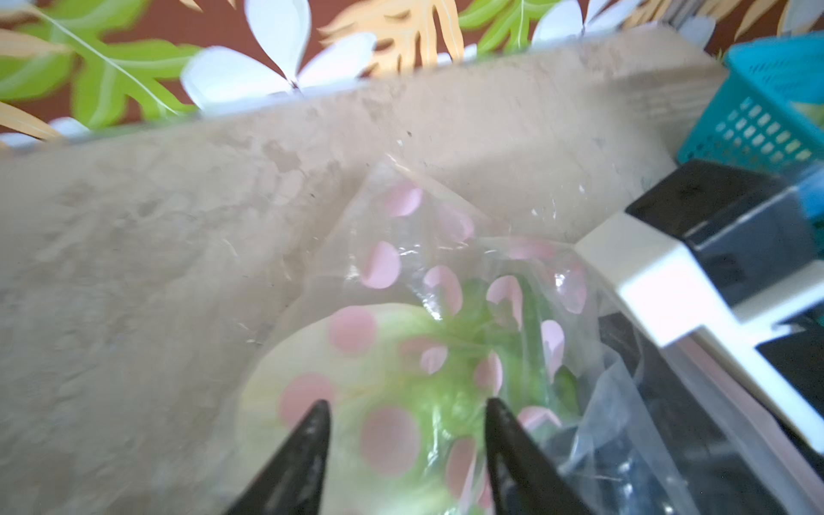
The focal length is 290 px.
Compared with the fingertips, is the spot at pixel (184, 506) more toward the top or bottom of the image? bottom
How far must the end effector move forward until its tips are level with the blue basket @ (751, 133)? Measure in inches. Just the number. 9.4
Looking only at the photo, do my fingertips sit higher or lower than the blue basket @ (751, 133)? lower
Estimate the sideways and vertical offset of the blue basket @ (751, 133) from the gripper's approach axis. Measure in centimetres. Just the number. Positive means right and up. [+33.2, +6.0]
